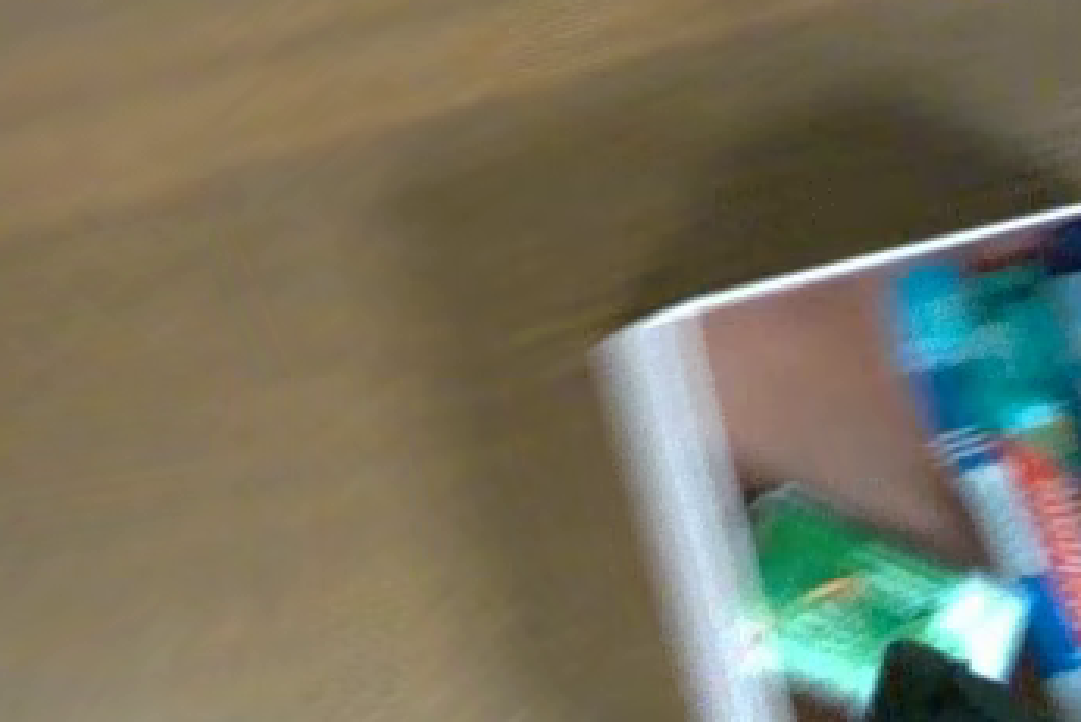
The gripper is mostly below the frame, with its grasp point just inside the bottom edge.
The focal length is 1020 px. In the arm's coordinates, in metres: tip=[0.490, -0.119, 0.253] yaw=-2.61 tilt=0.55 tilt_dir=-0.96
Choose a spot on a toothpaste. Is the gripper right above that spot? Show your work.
Toothpaste: pixel (995, 420)
Spot straight below the gripper: (445, 510)
Offset right in the picture ≈ 0.182 m
Offset up in the picture ≈ 0.033 m
Picture right, in the arm's axes = (cos(yaw), sin(yaw)) = (cos(-2.61), sin(-2.61)) = (-0.862, -0.507)
Picture up, in the arm's axes = (-sin(yaw), cos(yaw)) = (0.507, -0.862)
Move = offset right × picture right + offset up × picture up = 0.182 × (-0.862, -0.507) + 0.033 × (0.507, -0.862) = (-0.140, -0.121) m
Goal = tip + move = (0.490, -0.119) + (-0.140, -0.121) = (0.350, -0.240) m
Distance to move = √((-0.140)² + (-0.121)²) = 0.185 m
Lined up (within 0.02 m)? 0.185 ≥ 0.02, so no
